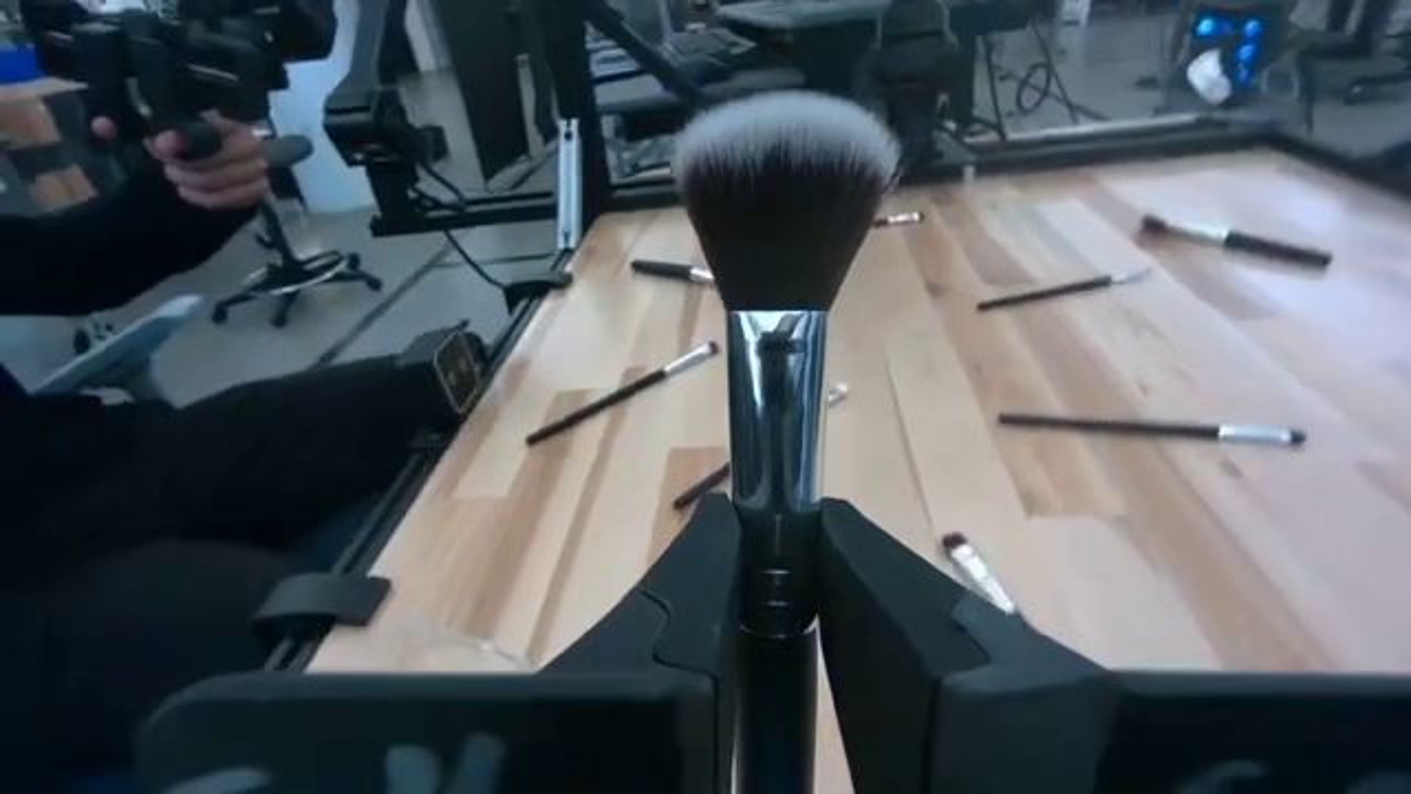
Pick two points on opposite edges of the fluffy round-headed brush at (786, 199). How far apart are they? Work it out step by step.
Physical span ≈ 2.5 cm
Edge pixels: (685, 202), (883, 197)
Apparent span = √((883 − 685)² + (202 − 197)²) = 198 px
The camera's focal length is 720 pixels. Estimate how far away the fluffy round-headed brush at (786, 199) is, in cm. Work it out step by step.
Distance from the camera = focal length × physical span / apparent span = 720 × 2.5 / 198 = 9.1 cm
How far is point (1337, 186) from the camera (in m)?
0.638
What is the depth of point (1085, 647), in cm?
27.2
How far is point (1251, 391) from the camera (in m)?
0.397
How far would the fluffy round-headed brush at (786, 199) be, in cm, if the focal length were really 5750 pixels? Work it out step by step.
Distance from the camera = focal length × physical span / apparent span = 5750 × 2.5 / 198 = 72.6 cm
